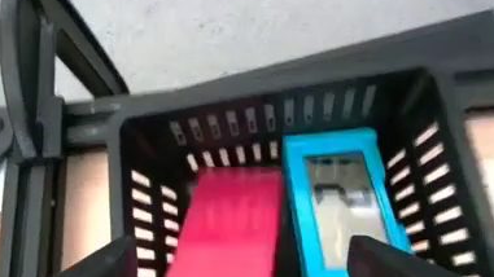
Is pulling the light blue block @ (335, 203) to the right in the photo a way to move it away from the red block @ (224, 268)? Yes.
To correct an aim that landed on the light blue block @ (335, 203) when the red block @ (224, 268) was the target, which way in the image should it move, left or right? Left.
